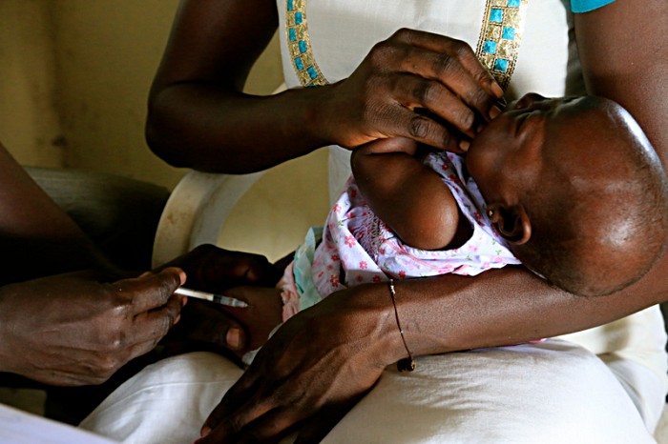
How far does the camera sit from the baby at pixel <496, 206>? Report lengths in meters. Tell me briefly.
Somewhere near 0.944 m.

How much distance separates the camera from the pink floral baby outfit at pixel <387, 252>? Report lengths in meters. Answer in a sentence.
The camera is 1.001 m from the pink floral baby outfit at pixel <387, 252>.

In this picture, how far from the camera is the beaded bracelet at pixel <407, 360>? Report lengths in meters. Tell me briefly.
Maybe 0.964 m.

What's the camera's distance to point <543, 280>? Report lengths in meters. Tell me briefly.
Approximately 0.965 m.

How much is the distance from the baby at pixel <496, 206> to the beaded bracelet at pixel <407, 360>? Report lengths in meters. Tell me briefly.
Looks like 0.147 m.

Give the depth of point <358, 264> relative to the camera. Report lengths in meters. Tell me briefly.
Roughly 1.018 m.

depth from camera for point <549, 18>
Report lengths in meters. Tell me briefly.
Somewhere near 0.983 m.

